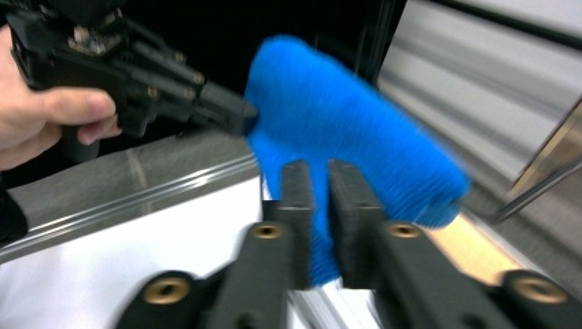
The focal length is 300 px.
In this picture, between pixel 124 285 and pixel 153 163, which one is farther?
pixel 153 163

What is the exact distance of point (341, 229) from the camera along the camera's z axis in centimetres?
7.9

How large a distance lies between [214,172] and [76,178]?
1.984 ft

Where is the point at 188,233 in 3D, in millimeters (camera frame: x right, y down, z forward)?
(-139, 95, 408)

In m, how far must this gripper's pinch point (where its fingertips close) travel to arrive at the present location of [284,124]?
0.082

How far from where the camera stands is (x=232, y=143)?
1514 mm

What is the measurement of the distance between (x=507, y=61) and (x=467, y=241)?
1.047 metres

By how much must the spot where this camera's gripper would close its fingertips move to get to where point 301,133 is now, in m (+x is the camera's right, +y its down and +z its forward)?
(-0.002, -0.025, 0.063)

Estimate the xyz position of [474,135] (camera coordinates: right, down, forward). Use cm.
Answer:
(83.8, -13.4, 135.0)

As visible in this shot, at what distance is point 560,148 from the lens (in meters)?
1.175

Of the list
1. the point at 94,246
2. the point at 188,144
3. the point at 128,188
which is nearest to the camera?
the point at 94,246

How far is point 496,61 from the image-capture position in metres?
1.173

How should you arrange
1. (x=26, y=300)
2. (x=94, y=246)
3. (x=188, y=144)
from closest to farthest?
(x=26, y=300), (x=94, y=246), (x=188, y=144)

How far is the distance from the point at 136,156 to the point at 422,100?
145.2 centimetres

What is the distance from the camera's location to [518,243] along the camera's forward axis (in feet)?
3.676

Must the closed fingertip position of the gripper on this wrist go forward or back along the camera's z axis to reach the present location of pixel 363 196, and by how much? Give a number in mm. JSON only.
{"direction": "back", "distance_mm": 32}

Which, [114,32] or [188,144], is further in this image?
[188,144]

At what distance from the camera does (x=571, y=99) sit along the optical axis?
1013 mm

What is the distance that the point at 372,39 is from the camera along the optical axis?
1.253 m

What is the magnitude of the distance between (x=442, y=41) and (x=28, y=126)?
1.529 meters

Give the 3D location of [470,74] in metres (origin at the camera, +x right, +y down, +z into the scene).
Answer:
(0.776, -0.388, 1.278)

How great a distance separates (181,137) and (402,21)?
125.9cm

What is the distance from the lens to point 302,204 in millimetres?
76

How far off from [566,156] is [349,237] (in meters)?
1.733

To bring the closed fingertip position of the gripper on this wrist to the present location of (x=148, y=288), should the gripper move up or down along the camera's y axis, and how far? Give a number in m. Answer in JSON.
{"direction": "down", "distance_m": 0.017}

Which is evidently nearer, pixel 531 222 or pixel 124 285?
pixel 124 285

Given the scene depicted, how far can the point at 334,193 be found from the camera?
86 millimetres
